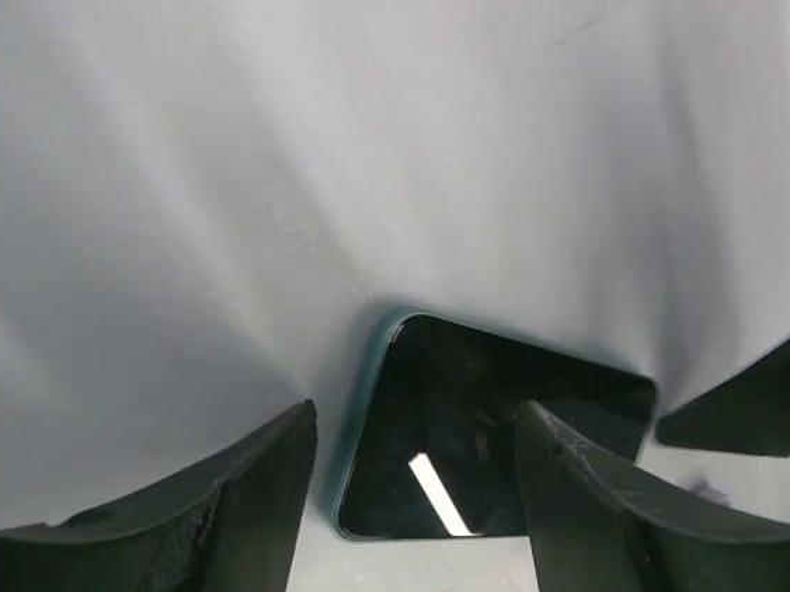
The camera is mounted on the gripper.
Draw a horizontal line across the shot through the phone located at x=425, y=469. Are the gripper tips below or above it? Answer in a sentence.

The gripper tips appear above the phone located at x=425, y=469 in the shot.

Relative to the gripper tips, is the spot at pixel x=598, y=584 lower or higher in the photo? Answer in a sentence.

In the photo, the spot at pixel x=598, y=584 appears lower than the gripper tips.

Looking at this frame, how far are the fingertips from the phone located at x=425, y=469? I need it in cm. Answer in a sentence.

From the end effector fingertips to the phone located at x=425, y=469 it is 3.2 centimeters.

